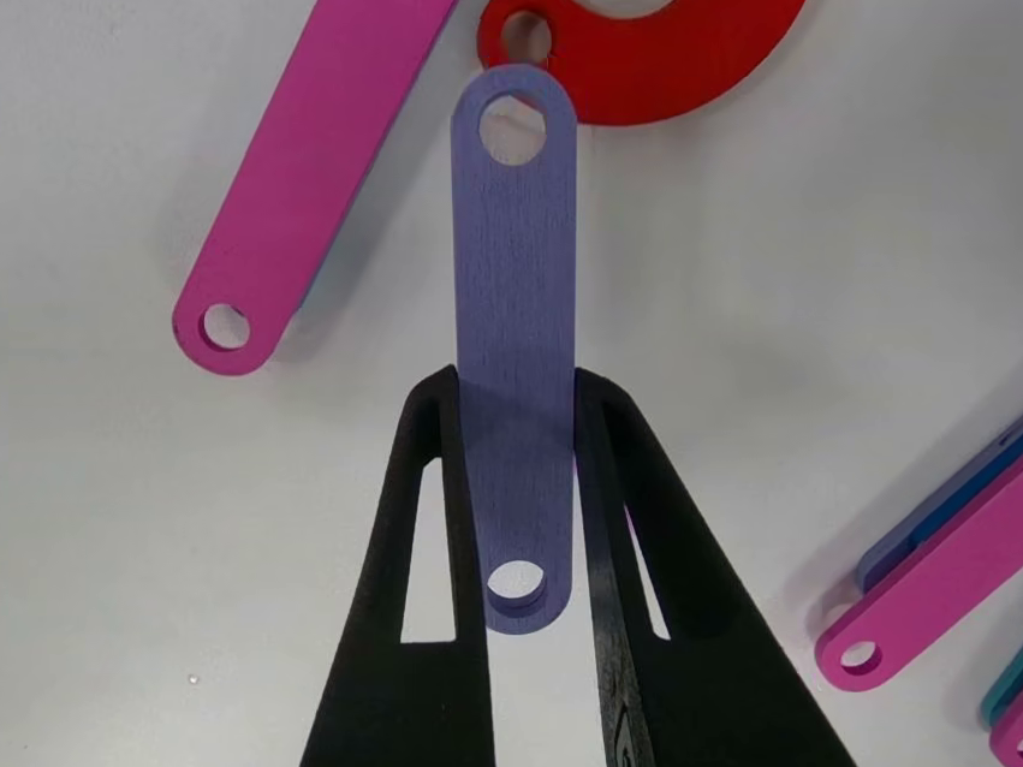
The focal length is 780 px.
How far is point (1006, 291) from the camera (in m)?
0.160
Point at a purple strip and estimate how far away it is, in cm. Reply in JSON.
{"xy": [513, 275], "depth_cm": 11.6}
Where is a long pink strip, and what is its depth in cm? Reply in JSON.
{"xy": [301, 182], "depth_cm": 13.9}
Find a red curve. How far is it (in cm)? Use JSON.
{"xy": [649, 72], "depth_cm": 13.8}
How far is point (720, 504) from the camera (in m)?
0.176
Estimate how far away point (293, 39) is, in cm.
14.1
